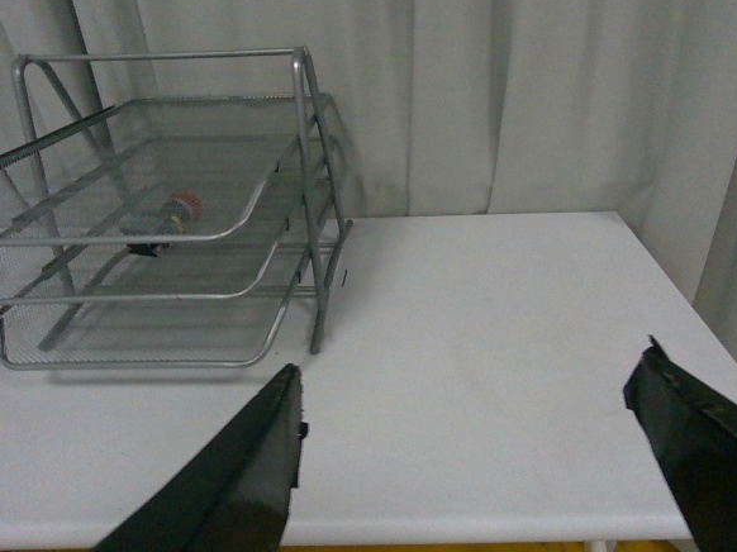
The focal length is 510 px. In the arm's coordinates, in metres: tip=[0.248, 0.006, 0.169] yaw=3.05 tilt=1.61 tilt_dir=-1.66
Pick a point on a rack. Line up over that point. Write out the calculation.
Rack: pixel (166, 222)
Going straight down, the gripper lands: below the picture
Offset right in the picture: about -0.222 m
Offset up in the picture: about 0.323 m
Picture right, in the arm's axes = (cos(yaw), sin(yaw)) = (cos(3.05), sin(3.05)) = (-0.996, 0.091)
Picture up, in the arm's axes = (-sin(yaw), cos(yaw)) = (-0.091, -0.996)
Move = offset right * picture right + offset up * picture up = -0.222 * (-0.996, 0.091) + 0.323 * (-0.091, -0.996) = (0.192, -0.342) m
Target = tip + move = (0.248, 0.006) + (0.192, -0.342) = (0.440, -0.336) m
Distance to move = sqrt(0.192^2 + (-0.342)^2) = 0.392 m
Lined up to begin with (within 0.02 m)? 0.392 >= 0.02, so no
